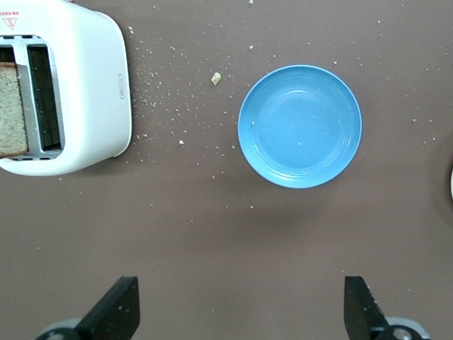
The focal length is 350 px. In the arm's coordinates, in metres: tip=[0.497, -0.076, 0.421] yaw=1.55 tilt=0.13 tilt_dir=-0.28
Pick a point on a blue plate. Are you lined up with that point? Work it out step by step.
Blue plate: pixel (299, 118)
Going straight down, the gripper lands at: (267, 134)
Offset right in the image ≈ 0.052 m
Offset up in the image ≈ 0.025 m
Image right, in the arm's axes = (cos(yaw), sin(yaw)) = (cos(1.55), sin(1.55)) = (0.021, 1.000)
Image up, in the arm's axes = (-sin(yaw), cos(yaw)) = (-1.000, 0.021)
Move = offset right · image right + offset up · image up = 0.052 · (0.021, 1.000) + 0.025 · (-1.000, 0.021) = (-0.024, 0.053) m
New position = tip + move = (0.497, -0.076) + (-0.024, 0.053) = (0.473, -0.023) m
Distance to move = √((-0.024)² + 0.053²) = 0.058 m
Lined up (within 0.02 m)? 0.058 ≥ 0.02, so no
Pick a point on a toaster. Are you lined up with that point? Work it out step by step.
Toaster: pixel (67, 49)
Going straight down, the gripper lands at: (267, 134)
Offset right in the image ≈ -0.232 m
Offset up in the image ≈ 0.131 m
Image right, in the arm's axes = (cos(yaw), sin(yaw)) = (cos(1.55), sin(1.55)) = (0.021, 1.000)
Image up, in the arm's axes = (-sin(yaw), cos(yaw)) = (-1.000, 0.021)
Move = offset right · image right + offset up · image up = -0.232 · (0.021, 1.000) + 0.131 · (-1.000, 0.021) = (-0.136, -0.229) m
New position = tip + move = (0.497, -0.076) + (-0.136, -0.229) = (0.361, -0.305) m
Distance to move = √((-0.136)² + (-0.229)²) = 0.266 m
Lined up (within 0.02 m)? 0.266 ≥ 0.02, so no
